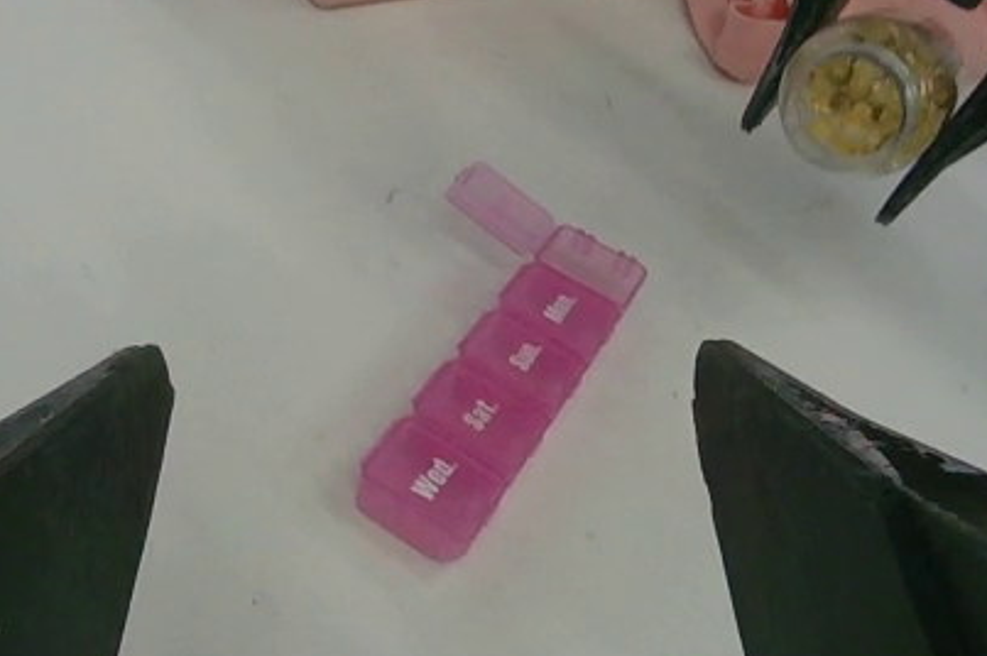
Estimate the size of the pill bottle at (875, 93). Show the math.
Actual size ~ 5.2 cm
Edge pixels: (780, 93), (956, 93)
Apparent size = 956 - 780 = 176 px
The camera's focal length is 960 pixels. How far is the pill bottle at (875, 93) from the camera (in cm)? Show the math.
Distance = focal length * actual size / apparent size = 960 * 5.2 / 176 = 28.4 cm
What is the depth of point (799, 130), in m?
0.300
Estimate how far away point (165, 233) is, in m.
0.355
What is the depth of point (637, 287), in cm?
35.4
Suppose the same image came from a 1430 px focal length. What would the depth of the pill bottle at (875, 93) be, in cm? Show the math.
Distance = focal length * actual size / apparent size = 1430 * 5.2 / 176 = 42.2 cm
